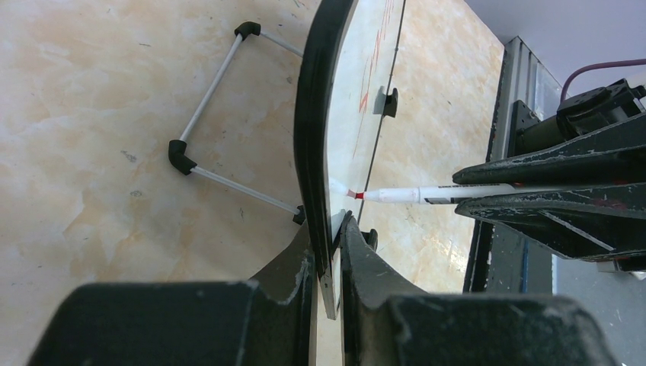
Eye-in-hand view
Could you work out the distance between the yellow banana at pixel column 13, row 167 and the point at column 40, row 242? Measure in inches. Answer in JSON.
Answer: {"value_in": null}
How far does the camera sit from the whiteboard? Measure in inches. Answer in JSON.
Answer: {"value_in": 3.1}
